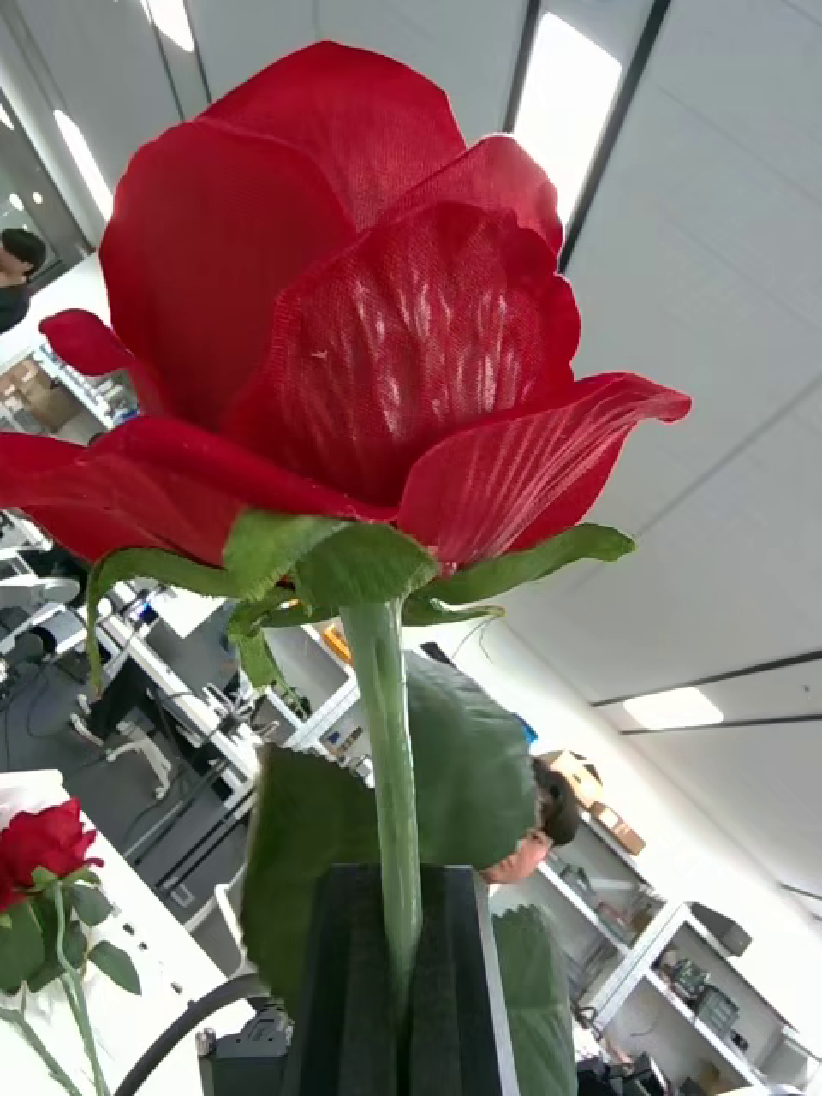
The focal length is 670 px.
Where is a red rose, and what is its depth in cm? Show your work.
Position in the image: (60, 843)
Edges: (36, 813), (52, 872)
Span in pixels = sqrt((52 - 36)**2 + (872 - 813)**2) = 61 px
Real span ~ 5.4 cm
Distance from the camera = focal length * real span / span in pixels = 670 * 5.4 / 61 = 59.3 cm
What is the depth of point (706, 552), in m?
3.28
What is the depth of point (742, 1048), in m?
5.23
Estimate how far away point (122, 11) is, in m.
3.53
